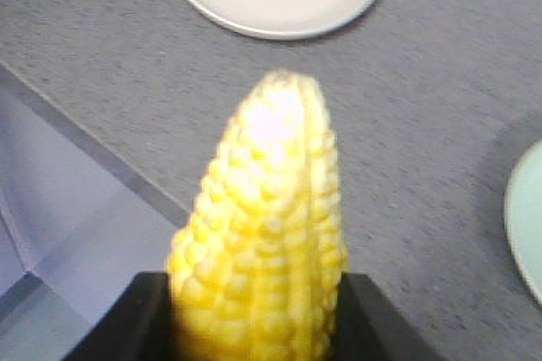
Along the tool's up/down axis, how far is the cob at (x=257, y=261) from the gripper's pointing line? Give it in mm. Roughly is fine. That's 19 mm up, gripper frame.
